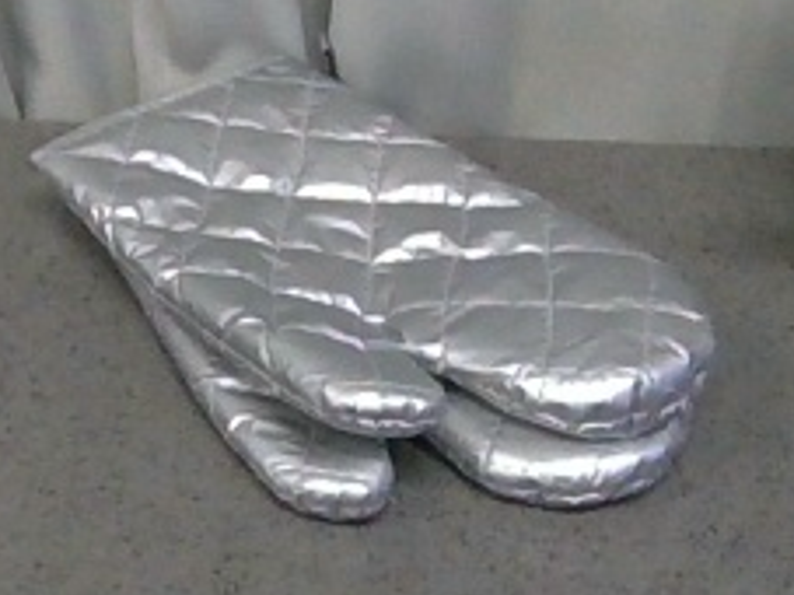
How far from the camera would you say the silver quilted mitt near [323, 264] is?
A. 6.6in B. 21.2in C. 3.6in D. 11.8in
B. 21.2in
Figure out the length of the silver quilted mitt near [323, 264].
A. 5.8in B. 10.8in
B. 10.8in
